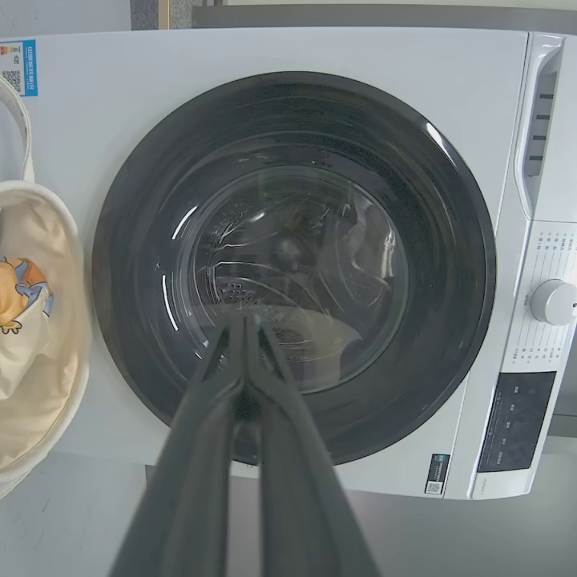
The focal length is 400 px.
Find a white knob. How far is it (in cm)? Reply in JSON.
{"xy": [557, 295], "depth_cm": 46.7}
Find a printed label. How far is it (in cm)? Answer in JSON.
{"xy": [9, 57], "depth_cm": 49.1}
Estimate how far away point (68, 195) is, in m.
0.53
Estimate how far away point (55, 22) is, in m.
0.73
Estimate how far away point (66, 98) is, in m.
0.50
